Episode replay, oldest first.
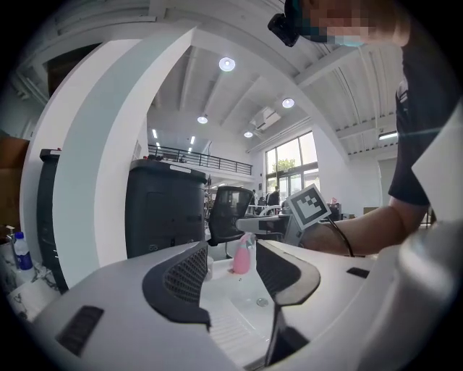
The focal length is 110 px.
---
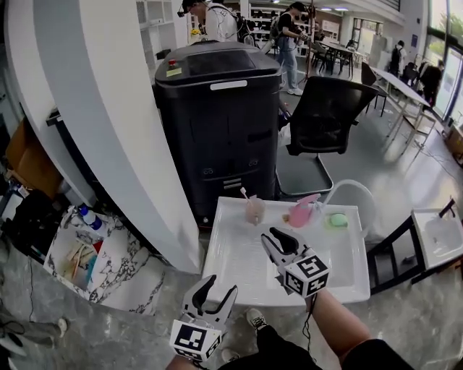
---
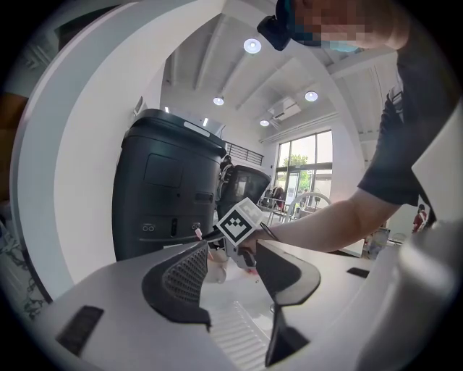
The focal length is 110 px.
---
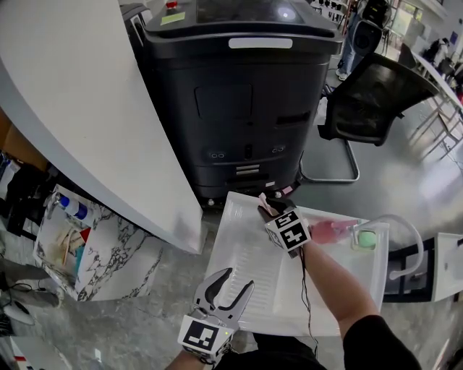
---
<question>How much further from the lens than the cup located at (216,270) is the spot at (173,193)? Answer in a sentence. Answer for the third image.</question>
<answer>Behind the cup located at (216,270), at a greater camera distance, sits the spot at (173,193), by 19 centimeters.</answer>
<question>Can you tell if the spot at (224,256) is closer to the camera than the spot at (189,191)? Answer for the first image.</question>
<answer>No.</answer>
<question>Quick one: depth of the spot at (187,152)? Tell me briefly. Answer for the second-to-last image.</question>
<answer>The spot at (187,152) sits 48 centimeters from the camera.</answer>
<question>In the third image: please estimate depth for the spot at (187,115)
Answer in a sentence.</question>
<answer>The image puts the spot at (187,115) at a depth of 515 centimeters.</answer>
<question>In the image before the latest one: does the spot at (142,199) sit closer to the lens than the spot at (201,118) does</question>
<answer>Yes.</answer>
